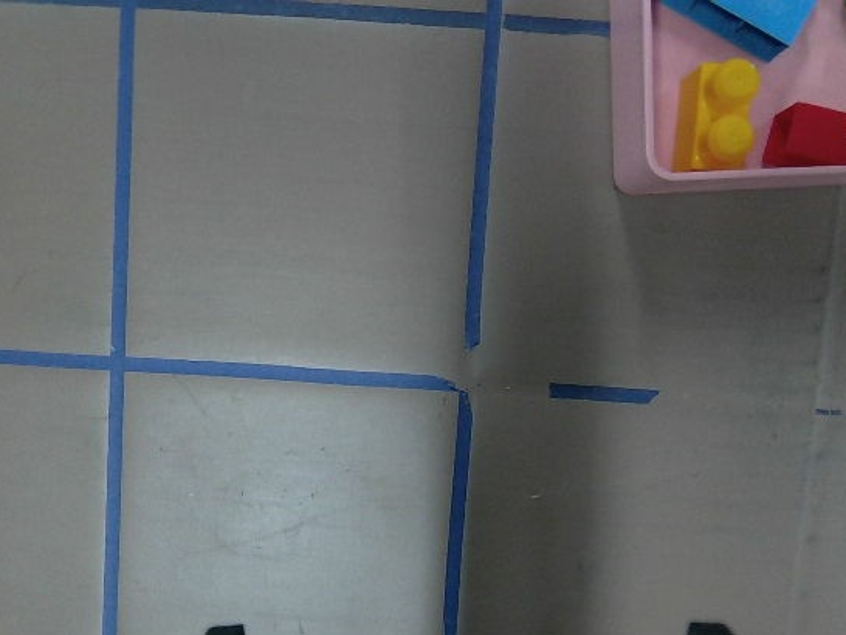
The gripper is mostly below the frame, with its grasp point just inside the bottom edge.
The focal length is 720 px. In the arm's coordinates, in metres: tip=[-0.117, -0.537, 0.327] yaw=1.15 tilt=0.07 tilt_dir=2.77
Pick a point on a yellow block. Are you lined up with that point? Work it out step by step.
Yellow block: at (715, 135)
Going straight down, the gripper lands at: (439, 435)
Offset right in the picture ≈ 0.164 m
Offset up in the picture ≈ 0.181 m
Picture right, in the arm's axes = (cos(yaw), sin(yaw)) = (cos(1.15), sin(1.15)) = (0.408, 0.913)
Picture up, in the arm's axes = (-sin(yaw), cos(yaw)) = (-0.913, 0.408)
Move = offset right * picture right + offset up * picture up = 0.164 * (0.408, 0.913) + 0.181 * (-0.913, 0.408) = (-0.098, 0.224) m
Goal = tip + move = (-0.117, -0.537) + (-0.098, 0.224) = (-0.215, -0.313) m
Length of the move = sqrt((-0.098)^2 + 0.224^2) = 0.244 m
Lined up (within 0.02 m)? 0.244 >= 0.02, so no
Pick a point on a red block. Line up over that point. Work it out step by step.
Red block: at (808, 135)
Going straight down, the gripper lands at: (439, 435)
Offset right in the picture ≈ 0.231 m
Offset up in the picture ≈ 0.187 m
Picture right, in the arm's axes = (cos(yaw), sin(yaw)) = (cos(1.15), sin(1.15)) = (0.408, 0.913)
Picture up, in the arm's axes = (-sin(yaw), cos(yaw)) = (-0.913, 0.408)
Move = offset right * picture right + offset up * picture up = 0.231 * (0.408, 0.913) + 0.187 * (-0.913, 0.408) = (-0.076, 0.287) m
Goal = tip + move = (-0.117, -0.537) + (-0.076, 0.287) = (-0.193, -0.250) m
Length of the move = sqrt((-0.076)^2 + 0.287^2) = 0.297 m
Lined up to begin with (within 0.02 m)? 0.297 >= 0.02, so no
